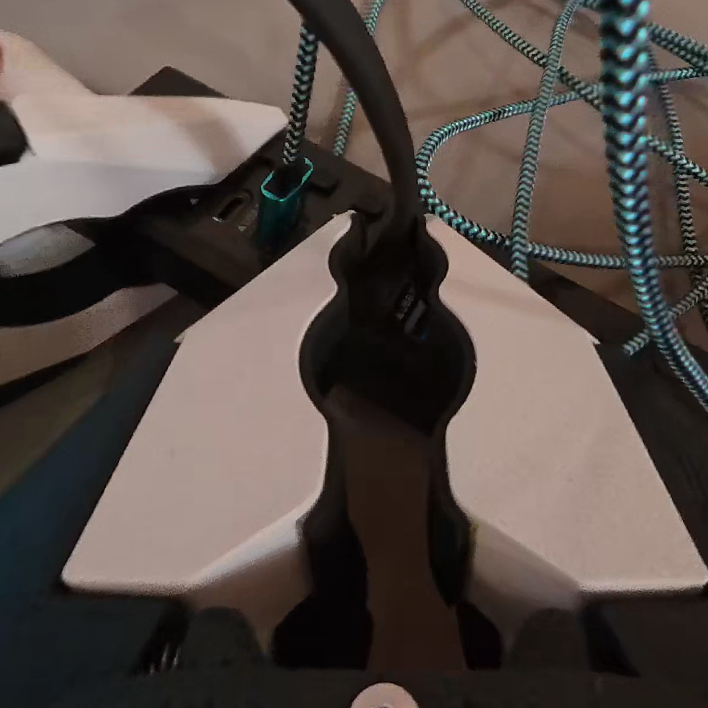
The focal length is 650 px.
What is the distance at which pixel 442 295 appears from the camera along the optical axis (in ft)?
0.346

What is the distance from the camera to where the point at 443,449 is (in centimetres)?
8.0

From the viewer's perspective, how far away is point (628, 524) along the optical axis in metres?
0.071

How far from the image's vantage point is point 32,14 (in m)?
0.218

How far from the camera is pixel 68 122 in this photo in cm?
12.3

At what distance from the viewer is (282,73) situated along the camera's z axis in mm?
208

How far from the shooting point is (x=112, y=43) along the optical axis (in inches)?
8.42

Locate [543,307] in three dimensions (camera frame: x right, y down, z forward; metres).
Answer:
(0.031, -0.008, 0.101)

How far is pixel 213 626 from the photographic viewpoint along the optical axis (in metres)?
0.064

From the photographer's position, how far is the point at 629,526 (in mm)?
71
